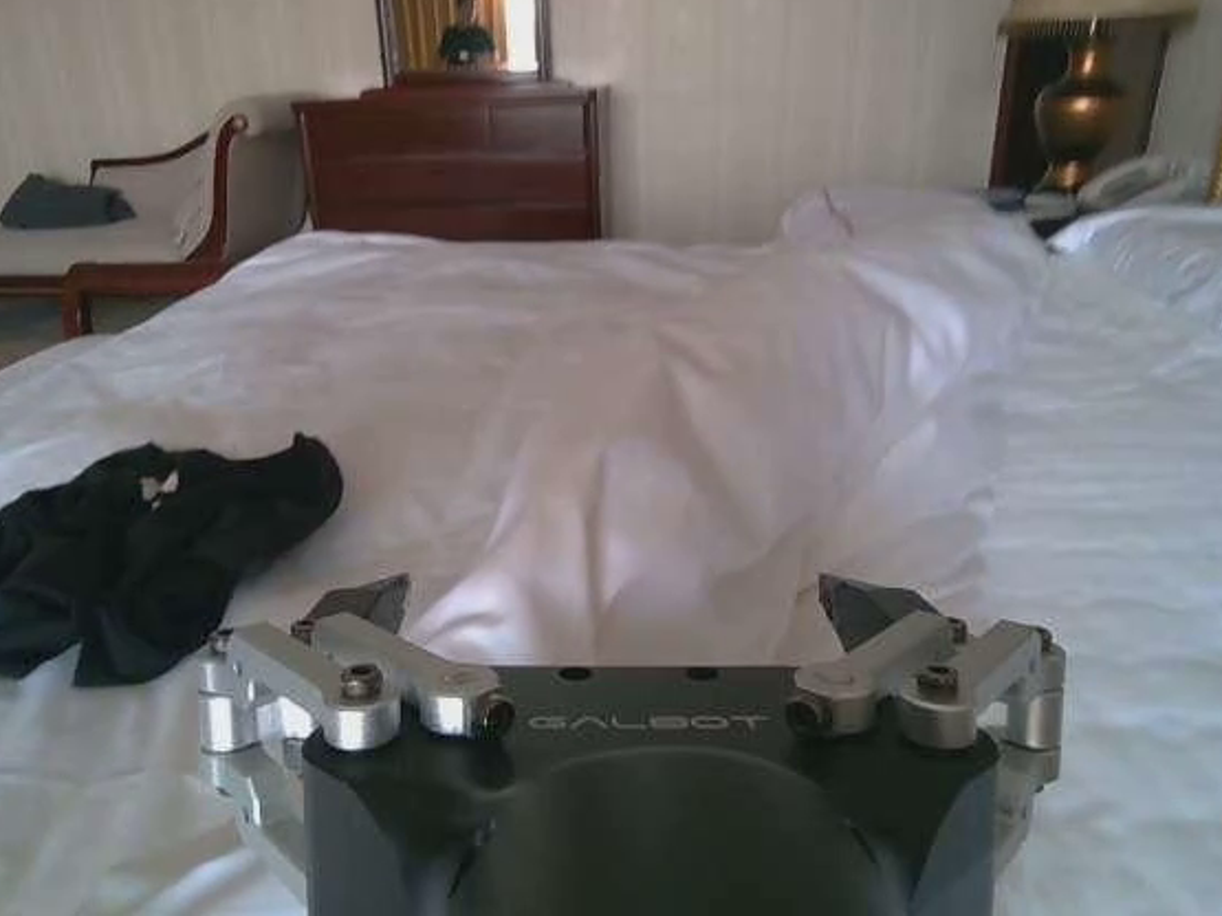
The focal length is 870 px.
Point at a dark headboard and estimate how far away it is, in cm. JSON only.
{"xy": [456, 161], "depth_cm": 324.1}
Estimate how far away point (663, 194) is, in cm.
365.6
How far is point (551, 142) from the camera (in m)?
3.180
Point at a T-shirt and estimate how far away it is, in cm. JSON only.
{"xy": [465, 45], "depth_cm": 351.1}
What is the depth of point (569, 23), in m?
3.455
